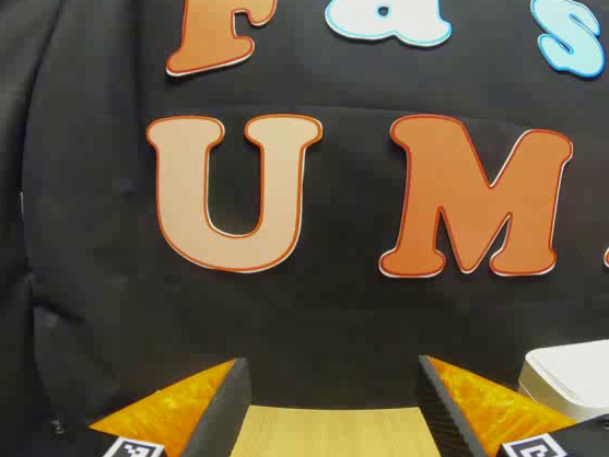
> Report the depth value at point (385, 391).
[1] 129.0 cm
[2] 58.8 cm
[2] 58.8 cm
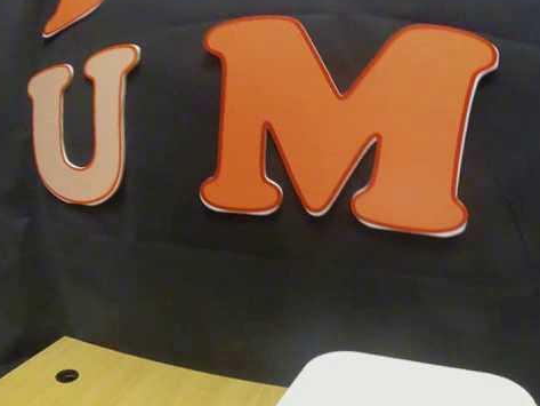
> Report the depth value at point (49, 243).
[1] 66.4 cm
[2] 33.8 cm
[1] 66.4 cm
